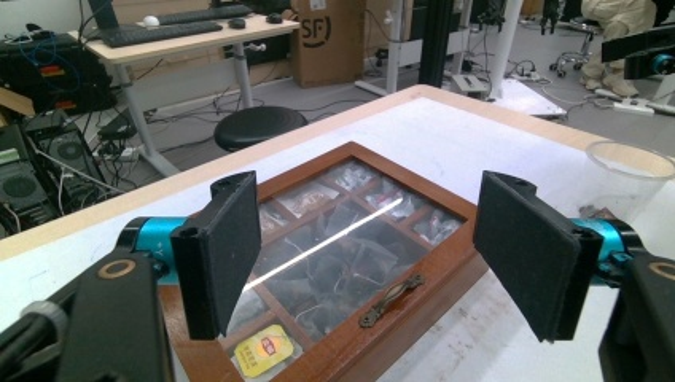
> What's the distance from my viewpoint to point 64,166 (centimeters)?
132.6 cm
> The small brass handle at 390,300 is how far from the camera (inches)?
9.1 in
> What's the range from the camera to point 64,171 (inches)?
52.9 in
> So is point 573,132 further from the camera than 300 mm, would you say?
yes
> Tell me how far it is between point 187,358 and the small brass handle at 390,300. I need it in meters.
0.133 m
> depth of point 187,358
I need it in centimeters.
21.0 cm
